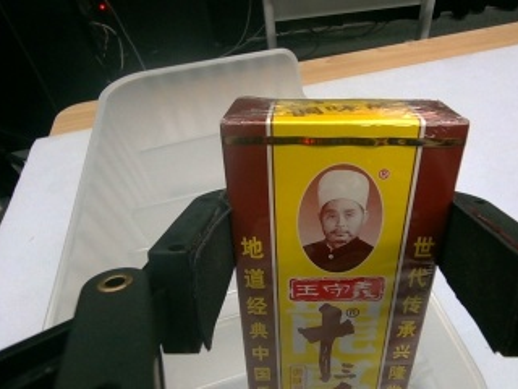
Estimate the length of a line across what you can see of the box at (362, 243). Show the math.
Actual size: about 5.3 cm
Opposite edges: (235, 243), (439, 243)
Apparent size = 439 - 235 = 204 px
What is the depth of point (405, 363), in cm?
10.7
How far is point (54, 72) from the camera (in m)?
1.061
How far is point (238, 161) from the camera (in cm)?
8.1
